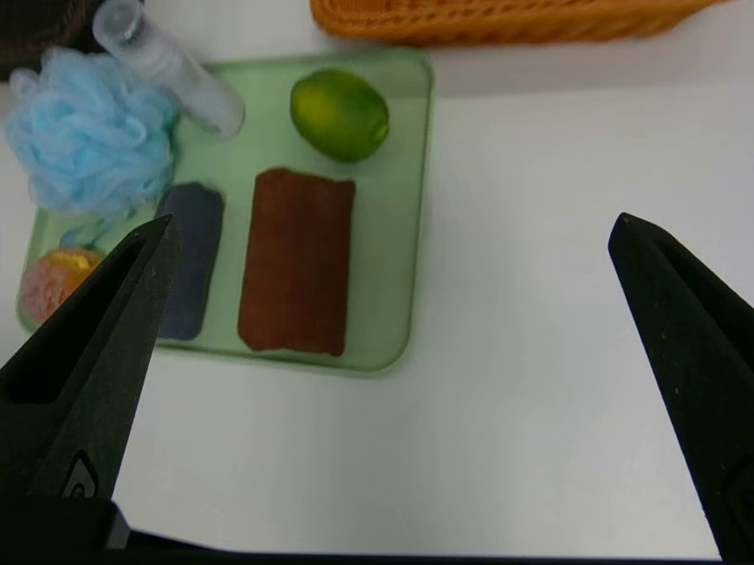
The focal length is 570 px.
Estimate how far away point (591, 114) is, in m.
0.431
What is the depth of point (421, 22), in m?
0.397
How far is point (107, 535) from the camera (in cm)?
6.0
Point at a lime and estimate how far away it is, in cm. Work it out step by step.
Position in the image: (340, 114)
Endpoints: (303, 77), (376, 150)
Size in pixels = sqrt((376 - 303)^2 + (150 - 77)^2) = 103 px
Real size ≈ 7.6 cm
Distance from the camera = focal length * real size / size in pixels = 570 * 7.6 / 103 = 42.1 cm
